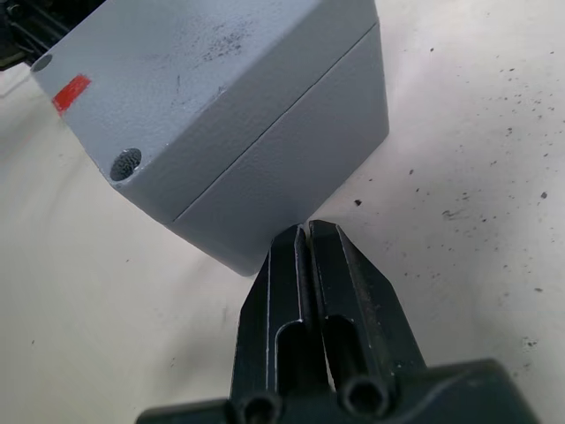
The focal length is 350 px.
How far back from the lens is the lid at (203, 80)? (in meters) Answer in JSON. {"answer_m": 0.07}
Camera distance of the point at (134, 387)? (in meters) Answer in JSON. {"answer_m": 0.11}
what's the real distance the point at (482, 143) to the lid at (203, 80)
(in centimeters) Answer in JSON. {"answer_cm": 9}
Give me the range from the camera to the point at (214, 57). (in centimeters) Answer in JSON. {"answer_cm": 7}
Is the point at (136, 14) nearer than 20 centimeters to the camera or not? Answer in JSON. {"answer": true}
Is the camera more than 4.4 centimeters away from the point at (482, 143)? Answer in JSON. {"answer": true}
